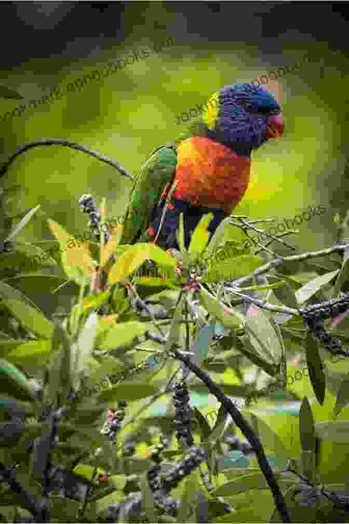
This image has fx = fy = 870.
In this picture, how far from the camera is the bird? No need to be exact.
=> 0.59 meters or so.
